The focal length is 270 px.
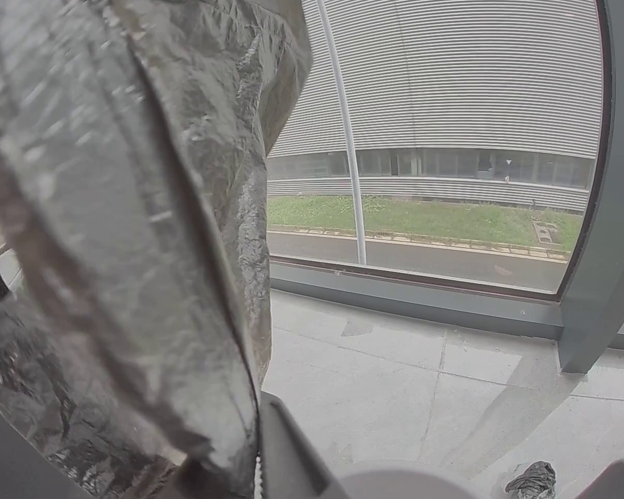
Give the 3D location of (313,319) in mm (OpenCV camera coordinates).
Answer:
(6, 171, 658)

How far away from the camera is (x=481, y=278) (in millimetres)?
581

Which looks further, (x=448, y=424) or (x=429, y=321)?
(x=429, y=321)

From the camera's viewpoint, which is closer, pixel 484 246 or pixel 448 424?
pixel 448 424

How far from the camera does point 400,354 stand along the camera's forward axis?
54.2cm

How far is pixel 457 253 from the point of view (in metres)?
0.569

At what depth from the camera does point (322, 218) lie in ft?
2.157

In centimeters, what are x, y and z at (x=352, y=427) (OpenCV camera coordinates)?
(8.4, 31.2, 43.1)

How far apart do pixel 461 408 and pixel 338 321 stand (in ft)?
1.064

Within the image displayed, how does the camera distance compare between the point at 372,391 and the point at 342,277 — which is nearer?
the point at 372,391

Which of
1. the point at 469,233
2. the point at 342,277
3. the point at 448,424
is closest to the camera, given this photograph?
the point at 448,424

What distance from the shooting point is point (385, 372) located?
20.19 inches

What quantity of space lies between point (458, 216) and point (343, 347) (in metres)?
0.359

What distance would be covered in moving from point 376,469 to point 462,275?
511 millimetres

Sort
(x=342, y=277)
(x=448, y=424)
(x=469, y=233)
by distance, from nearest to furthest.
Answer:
(x=448, y=424)
(x=469, y=233)
(x=342, y=277)

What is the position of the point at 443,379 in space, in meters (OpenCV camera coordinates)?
(0.263, 0.244, 0.479)

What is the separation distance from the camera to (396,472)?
0.635 ft

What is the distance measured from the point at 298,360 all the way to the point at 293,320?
0.389ft

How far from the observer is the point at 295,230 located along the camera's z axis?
71.8 cm

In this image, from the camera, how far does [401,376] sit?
1.644 ft

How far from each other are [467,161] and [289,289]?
0.521 m

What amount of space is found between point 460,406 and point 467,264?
293mm

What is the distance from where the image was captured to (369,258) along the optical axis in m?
0.677
